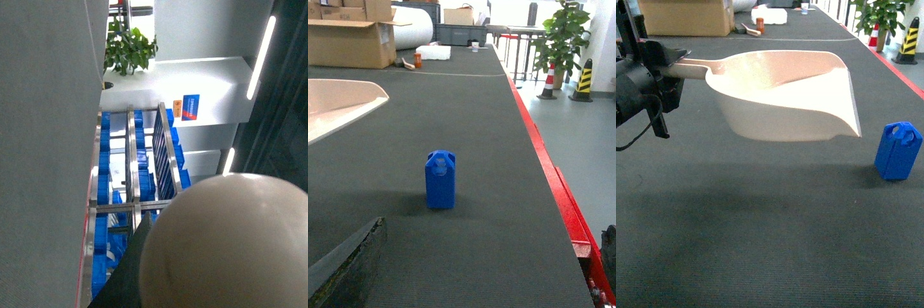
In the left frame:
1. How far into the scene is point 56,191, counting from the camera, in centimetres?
49.5 centimetres
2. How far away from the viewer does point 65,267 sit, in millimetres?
508 millimetres
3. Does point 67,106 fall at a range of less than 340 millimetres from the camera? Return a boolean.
False
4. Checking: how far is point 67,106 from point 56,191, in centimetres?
23.4 centimetres
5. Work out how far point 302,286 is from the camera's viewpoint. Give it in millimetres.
63 millimetres
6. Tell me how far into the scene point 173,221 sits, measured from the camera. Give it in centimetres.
8.1 centimetres
